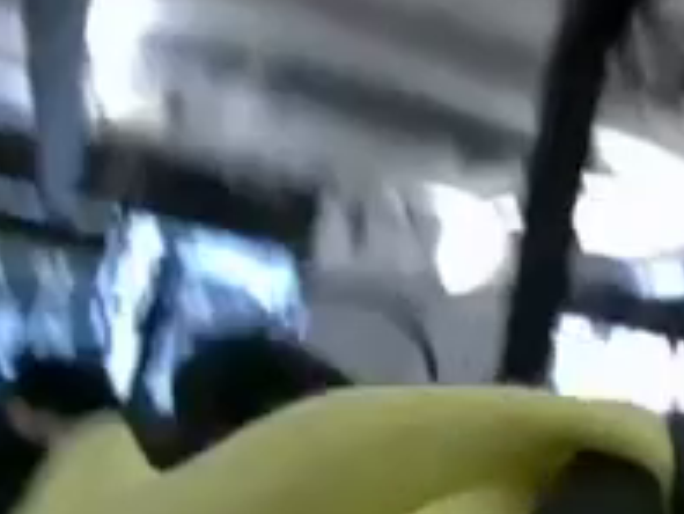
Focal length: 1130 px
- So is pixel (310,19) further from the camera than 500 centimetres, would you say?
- no
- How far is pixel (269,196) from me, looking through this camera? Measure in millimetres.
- Roughly 3706 millimetres from the viewpoint.
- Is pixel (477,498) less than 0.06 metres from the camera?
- no
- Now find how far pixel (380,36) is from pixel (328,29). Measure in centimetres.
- ~14.7 centimetres
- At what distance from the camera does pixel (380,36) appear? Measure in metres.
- Close to 3.220 metres.
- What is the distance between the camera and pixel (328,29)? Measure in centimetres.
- Maybe 319.1 centimetres.
